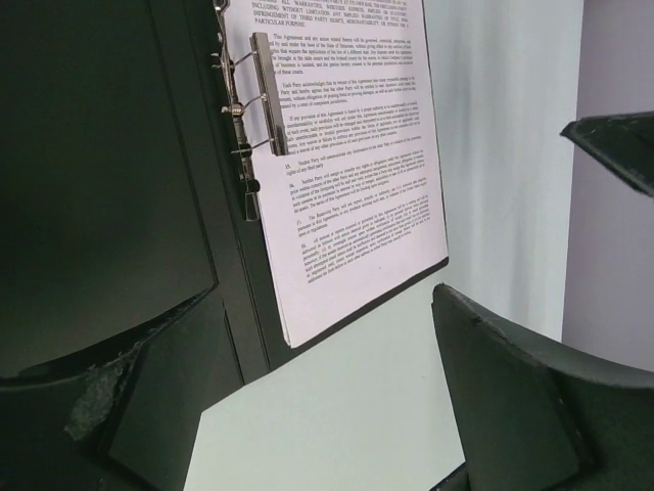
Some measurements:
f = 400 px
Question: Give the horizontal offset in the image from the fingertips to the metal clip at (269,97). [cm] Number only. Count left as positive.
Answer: +3.4

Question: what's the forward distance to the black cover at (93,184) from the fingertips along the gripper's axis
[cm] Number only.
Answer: 6.4

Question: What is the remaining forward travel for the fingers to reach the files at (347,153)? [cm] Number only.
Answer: 17.0

